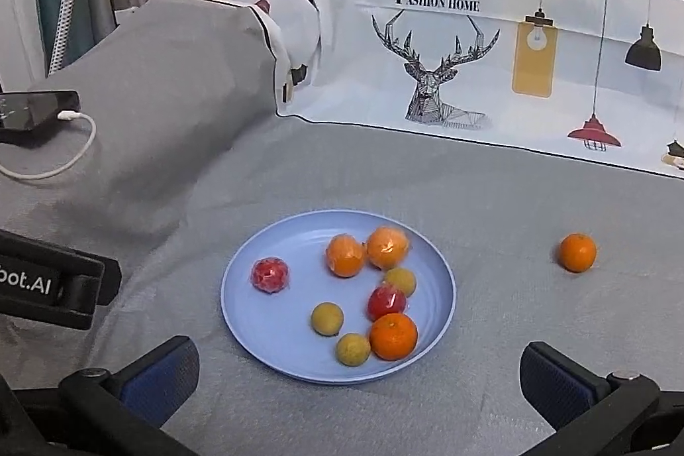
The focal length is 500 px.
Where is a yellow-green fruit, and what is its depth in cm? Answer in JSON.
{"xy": [326, 319], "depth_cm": 39.3}
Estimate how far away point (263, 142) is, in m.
0.636
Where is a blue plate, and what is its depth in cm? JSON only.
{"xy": [271, 325], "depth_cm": 40.4}
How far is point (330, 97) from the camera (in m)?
0.734
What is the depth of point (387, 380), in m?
0.368
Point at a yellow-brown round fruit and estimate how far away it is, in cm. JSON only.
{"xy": [400, 278], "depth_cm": 42.6}
